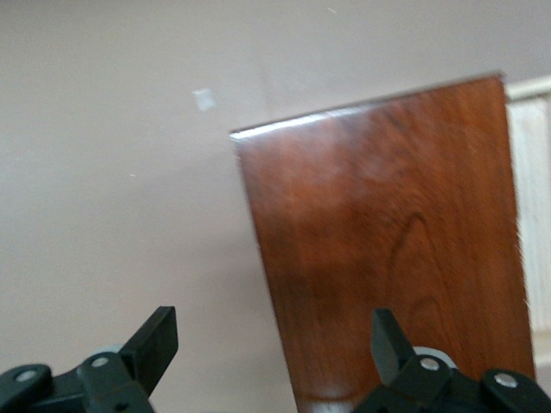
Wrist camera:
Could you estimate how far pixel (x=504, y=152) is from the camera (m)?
0.312 metres.

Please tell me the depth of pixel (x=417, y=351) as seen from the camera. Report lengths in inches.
12.8 inches.

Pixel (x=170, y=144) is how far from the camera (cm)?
52.1 centimetres.

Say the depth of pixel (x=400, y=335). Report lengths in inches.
4.9 inches.

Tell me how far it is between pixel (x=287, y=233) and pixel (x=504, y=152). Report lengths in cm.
22.0 centimetres.

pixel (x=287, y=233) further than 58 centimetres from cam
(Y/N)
N.

